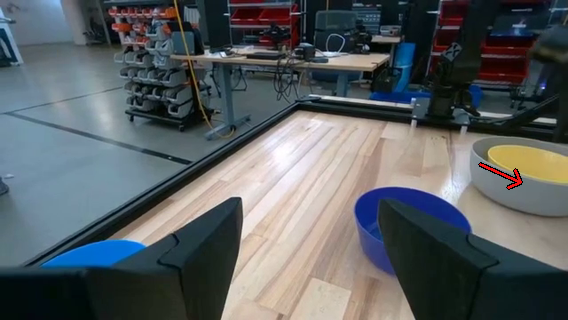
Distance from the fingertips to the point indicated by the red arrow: 39.0 cm.
